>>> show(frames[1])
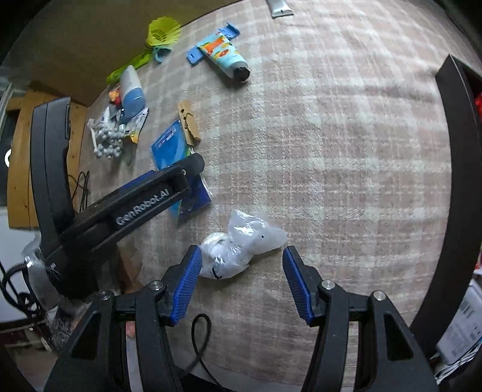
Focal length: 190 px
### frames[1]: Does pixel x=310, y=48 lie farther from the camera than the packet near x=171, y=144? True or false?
false

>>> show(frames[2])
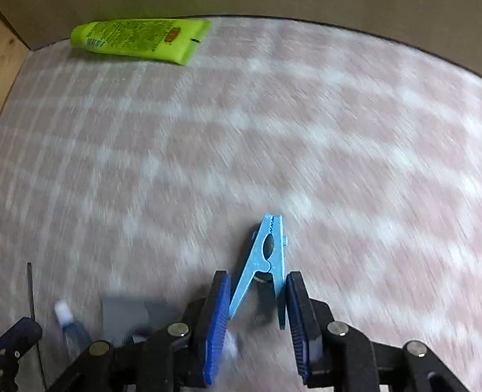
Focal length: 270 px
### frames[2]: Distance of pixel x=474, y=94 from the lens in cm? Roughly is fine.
13 cm

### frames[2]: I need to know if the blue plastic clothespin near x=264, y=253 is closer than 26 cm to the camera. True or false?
true

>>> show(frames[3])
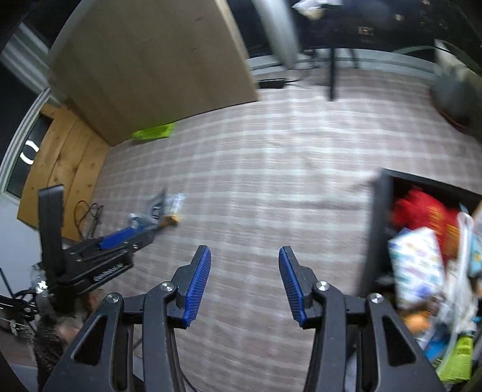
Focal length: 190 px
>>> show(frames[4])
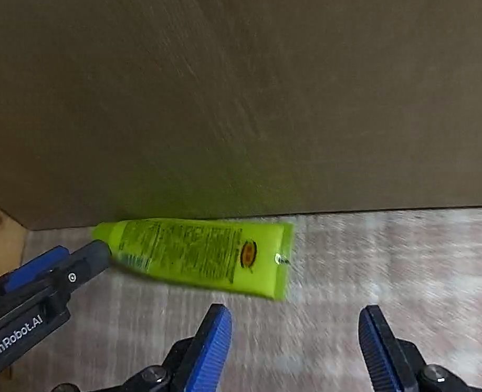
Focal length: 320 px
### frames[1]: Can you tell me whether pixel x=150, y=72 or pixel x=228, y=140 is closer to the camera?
pixel x=228, y=140

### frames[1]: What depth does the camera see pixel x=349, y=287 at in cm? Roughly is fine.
13 cm

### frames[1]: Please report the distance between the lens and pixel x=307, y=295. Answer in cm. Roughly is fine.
7 cm

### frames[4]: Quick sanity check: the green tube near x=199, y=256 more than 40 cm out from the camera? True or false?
false

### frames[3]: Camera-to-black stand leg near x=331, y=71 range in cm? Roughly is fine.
26 cm

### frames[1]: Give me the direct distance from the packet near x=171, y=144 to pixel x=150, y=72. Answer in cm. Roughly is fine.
18 cm

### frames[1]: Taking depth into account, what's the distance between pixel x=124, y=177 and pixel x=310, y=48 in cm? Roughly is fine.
32 cm

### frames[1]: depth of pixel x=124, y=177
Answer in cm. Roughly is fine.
26 cm

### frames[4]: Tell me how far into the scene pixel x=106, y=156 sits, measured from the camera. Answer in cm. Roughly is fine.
18 cm

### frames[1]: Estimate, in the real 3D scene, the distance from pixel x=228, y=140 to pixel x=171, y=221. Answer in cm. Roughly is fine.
12 cm

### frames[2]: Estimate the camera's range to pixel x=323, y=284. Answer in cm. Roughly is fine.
14 cm

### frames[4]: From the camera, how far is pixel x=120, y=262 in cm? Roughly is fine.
22 cm

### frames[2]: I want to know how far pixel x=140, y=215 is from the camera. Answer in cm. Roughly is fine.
17 cm

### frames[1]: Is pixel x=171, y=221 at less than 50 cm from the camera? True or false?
true

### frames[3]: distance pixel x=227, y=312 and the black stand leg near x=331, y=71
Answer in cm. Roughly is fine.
43 cm

